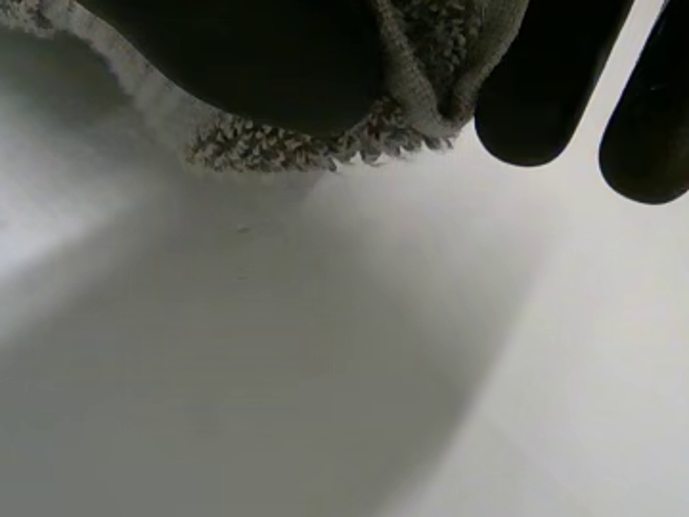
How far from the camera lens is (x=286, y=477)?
0.527 ft

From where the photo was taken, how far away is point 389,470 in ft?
0.570

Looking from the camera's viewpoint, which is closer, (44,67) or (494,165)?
(44,67)

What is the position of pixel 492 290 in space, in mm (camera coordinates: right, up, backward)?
(46, -9, -230)

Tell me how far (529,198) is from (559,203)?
16 mm

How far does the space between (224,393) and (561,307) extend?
0.122 metres

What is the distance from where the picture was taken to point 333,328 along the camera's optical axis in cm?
19.1

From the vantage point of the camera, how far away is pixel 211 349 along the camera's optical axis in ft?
0.559

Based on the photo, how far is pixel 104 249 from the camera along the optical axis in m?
0.173

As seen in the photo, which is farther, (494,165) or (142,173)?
(494,165)

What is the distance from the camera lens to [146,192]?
0.619 feet

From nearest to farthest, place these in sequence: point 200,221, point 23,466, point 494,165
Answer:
point 23,466 < point 200,221 < point 494,165

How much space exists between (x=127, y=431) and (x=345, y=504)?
47 millimetres

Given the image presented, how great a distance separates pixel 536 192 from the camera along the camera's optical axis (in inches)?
10.93

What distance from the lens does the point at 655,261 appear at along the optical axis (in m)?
0.288

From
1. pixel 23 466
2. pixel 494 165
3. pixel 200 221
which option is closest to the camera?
pixel 23 466

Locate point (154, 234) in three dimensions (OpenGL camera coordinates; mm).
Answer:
(-44, 6, -182)

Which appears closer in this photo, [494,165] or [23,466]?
[23,466]

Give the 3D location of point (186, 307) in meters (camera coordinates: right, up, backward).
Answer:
(-0.035, -0.010, -0.174)

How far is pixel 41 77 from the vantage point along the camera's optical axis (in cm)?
19.3

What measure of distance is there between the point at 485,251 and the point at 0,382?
14.5 cm

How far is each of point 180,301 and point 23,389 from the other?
39 millimetres
